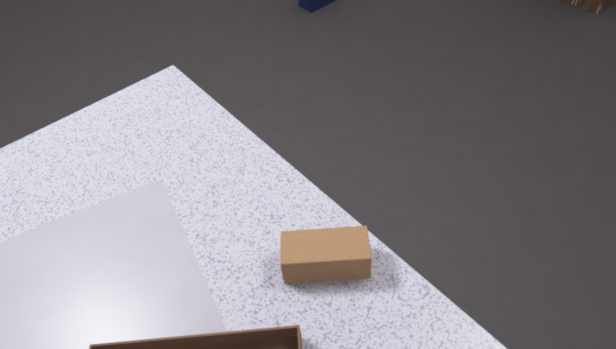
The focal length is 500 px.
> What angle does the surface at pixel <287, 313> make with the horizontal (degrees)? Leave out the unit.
0
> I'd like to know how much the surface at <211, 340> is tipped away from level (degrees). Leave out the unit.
90
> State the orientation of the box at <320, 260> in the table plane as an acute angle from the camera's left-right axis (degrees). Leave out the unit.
2
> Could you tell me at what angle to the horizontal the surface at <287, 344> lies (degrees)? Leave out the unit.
0
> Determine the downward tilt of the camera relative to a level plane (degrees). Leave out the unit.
48
